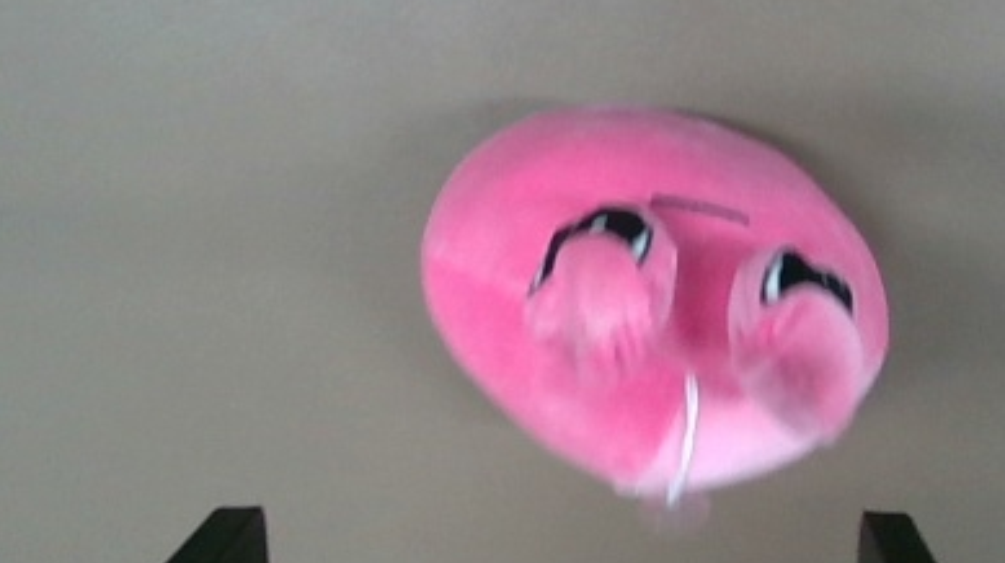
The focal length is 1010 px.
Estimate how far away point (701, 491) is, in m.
0.495
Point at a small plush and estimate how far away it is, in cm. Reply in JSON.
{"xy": [644, 282], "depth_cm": 29.8}
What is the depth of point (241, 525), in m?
0.143
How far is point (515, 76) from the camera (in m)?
0.465
